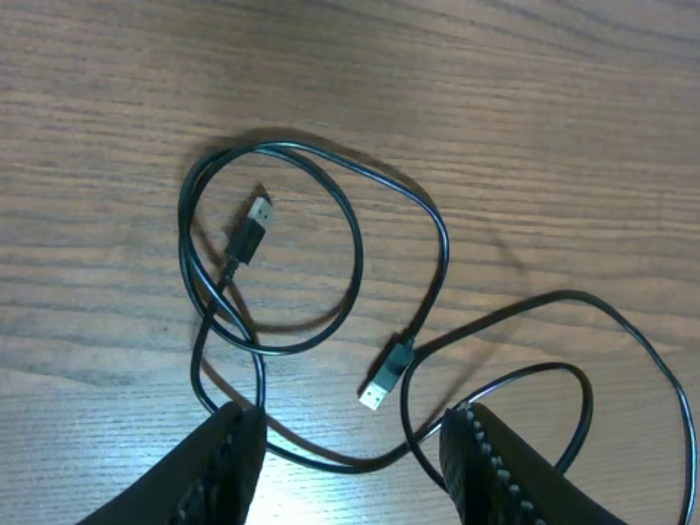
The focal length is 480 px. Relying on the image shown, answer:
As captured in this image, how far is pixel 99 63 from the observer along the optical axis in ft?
0.74

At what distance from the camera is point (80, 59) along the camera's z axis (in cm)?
22.4

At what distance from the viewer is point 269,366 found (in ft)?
0.84

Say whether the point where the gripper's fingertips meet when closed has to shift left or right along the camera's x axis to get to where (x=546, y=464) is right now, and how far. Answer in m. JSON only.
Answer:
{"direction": "right", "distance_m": 0.029}

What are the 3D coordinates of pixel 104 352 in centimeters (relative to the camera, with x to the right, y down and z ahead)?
(-12.2, 4.5, 23.6)

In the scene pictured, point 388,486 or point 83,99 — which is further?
point 388,486

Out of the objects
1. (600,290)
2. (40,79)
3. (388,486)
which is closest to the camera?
(40,79)

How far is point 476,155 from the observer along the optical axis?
0.912 ft

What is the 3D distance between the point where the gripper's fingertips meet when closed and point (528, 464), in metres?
0.04

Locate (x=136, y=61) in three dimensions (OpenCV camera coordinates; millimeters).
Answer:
(-104, -98, 230)

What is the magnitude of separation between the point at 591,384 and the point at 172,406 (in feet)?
0.85

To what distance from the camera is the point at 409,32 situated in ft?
0.86

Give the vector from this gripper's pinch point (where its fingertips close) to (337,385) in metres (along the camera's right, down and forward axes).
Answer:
(-0.007, 0.036, 0.172)

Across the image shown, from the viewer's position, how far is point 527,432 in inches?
11.83

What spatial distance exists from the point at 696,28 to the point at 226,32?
306 millimetres

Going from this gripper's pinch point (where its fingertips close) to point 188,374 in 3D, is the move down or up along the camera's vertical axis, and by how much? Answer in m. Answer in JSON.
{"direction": "down", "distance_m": 0.024}

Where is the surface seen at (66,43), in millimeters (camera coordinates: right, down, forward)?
(-134, -103, 223)

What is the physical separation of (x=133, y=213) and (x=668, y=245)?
33.5 cm

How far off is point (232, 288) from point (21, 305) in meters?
0.10

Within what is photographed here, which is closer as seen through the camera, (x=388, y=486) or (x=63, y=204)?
(x=63, y=204)

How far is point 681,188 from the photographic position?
1.042 ft

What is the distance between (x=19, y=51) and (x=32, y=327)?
12.9 cm

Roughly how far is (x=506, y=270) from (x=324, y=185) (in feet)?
0.40

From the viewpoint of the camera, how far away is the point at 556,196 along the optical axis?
0.29 meters

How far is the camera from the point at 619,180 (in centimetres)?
30.4

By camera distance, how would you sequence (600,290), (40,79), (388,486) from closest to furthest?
(40,79) → (388,486) → (600,290)
